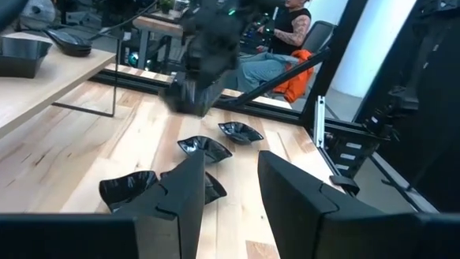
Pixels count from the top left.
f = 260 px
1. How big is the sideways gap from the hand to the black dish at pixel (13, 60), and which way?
262 mm left
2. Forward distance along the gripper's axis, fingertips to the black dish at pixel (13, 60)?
231 mm
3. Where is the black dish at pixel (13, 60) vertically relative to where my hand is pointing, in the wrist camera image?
17 mm up
